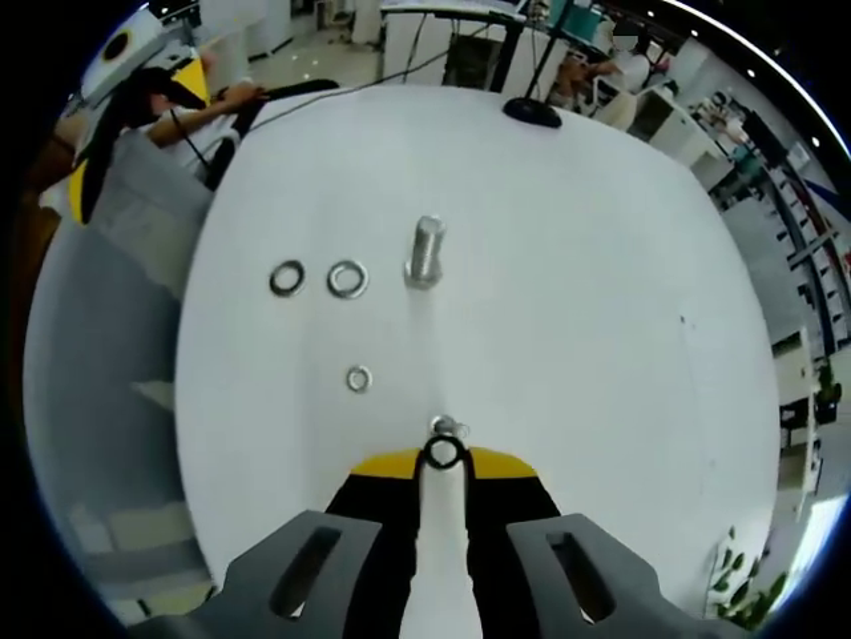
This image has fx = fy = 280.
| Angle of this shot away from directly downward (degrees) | 21 |
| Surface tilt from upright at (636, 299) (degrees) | 90 |
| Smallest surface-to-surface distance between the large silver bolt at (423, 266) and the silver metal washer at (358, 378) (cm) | 8 |
